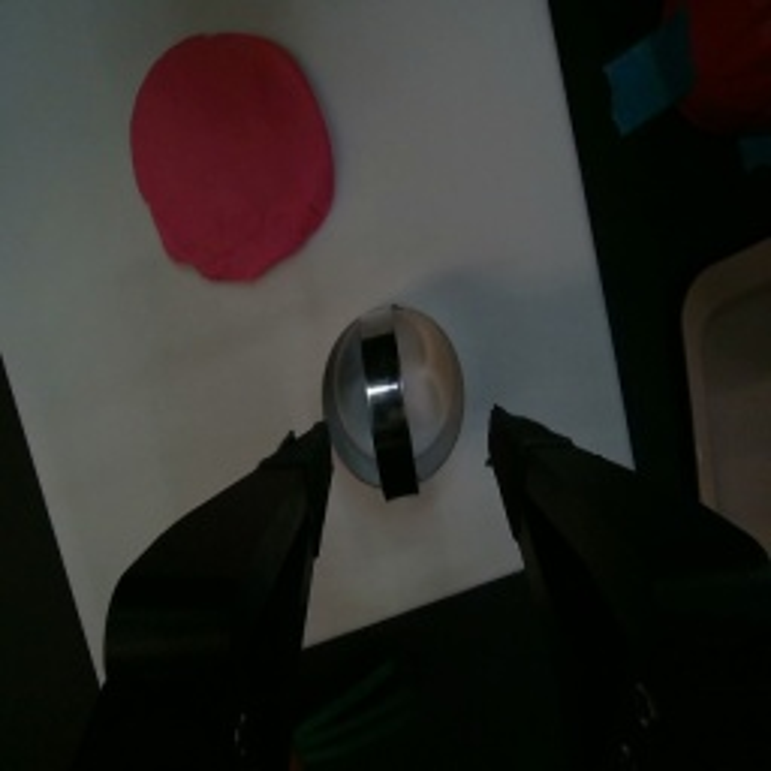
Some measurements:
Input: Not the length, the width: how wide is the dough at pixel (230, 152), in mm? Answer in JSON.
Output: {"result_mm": 82}
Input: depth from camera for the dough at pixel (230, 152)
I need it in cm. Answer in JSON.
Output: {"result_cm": 20.1}
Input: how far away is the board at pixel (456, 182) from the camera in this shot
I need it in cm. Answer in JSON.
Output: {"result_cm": 20.4}
